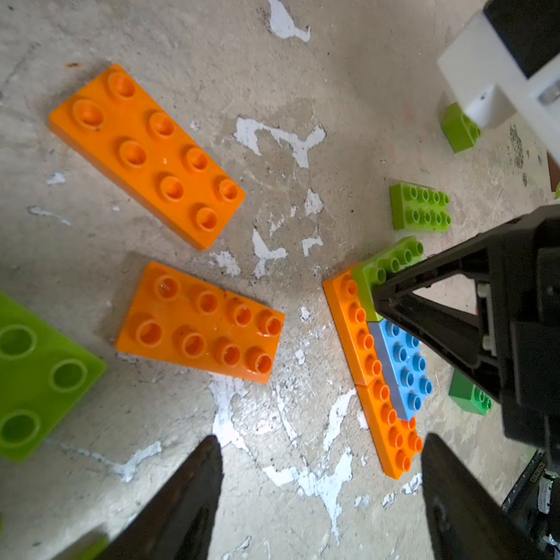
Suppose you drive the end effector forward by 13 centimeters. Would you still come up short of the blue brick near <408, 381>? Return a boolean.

false

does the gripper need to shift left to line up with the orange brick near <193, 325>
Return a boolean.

true

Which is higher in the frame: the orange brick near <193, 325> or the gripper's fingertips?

In the frame, the orange brick near <193, 325> appears higher than the gripper's fingertips.

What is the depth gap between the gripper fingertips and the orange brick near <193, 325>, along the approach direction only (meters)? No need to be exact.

Something like 0.04 meters.

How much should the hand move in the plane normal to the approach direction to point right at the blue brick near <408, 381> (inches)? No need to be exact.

Move 2 inches to the right and 2 inches down.

